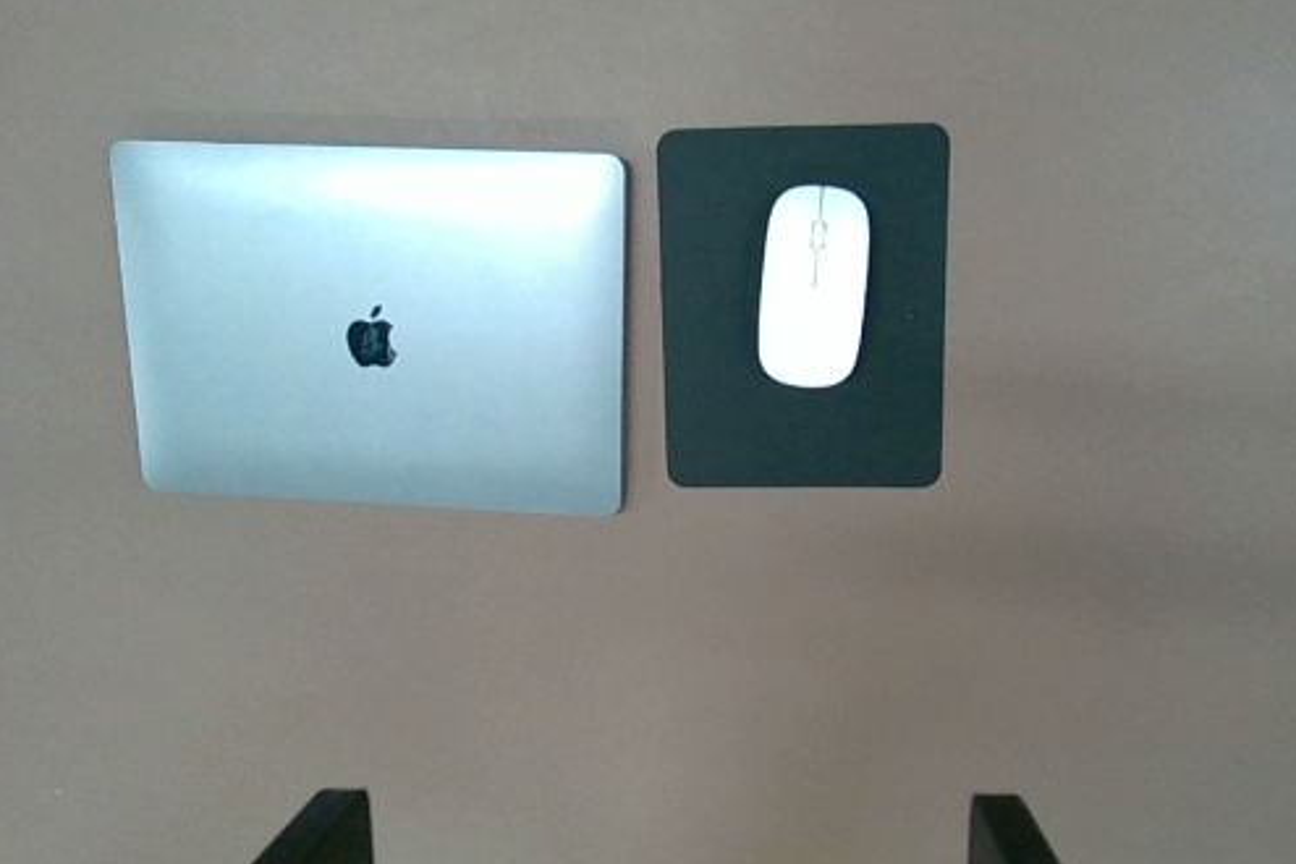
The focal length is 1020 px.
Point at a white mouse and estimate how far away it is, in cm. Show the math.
Location: (815, 268)
Opposite edges: (806, 387), (821, 186)
Apparent span = sqrt((821 - 806)**2 + (387 - 186)**2) = 202 px
Physical span ~ 11.2 cm
Depth = focal length * physical span / apparent span = 1020 * 11.2 / 202 = 56.6 cm
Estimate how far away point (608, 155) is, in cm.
56.4
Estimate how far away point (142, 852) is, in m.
0.694
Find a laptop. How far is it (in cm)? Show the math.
Location: (367, 325)
Opposite edges: (127, 321), (622, 334)
Apparent span = sqrt((622 - 127)**2 + (334 - 321)**2) = 495 px
Physical span ~ 30.0 cm
Depth = focal length * physical span / apparent span = 1020 * 30.0 / 495 = 61.8 cm
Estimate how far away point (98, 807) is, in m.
0.688
